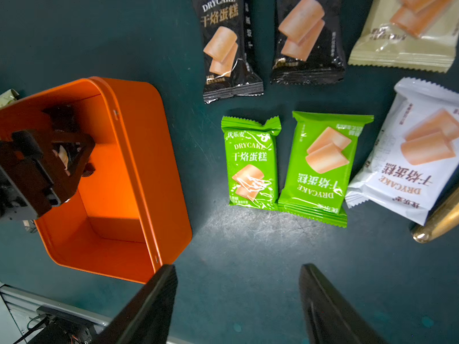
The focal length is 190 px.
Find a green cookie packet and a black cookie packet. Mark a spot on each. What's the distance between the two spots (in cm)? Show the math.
Green cookie packet: pixel (325, 133), depth ~ 14.1 cm
Black cookie packet: pixel (224, 16), depth ~ 14.4 cm
Gap in the image plane ~ 11.0 cm
Depth gap = 14.4 - 14.1 = 0.3 cm
Distance = sqrt(gap in the image plane**2 + depth gap**2) = sqrt(11.0**2 + 0.3**2) = 11.0 cm
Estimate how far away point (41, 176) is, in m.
0.17
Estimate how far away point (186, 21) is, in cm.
17.2
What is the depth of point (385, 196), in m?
0.14
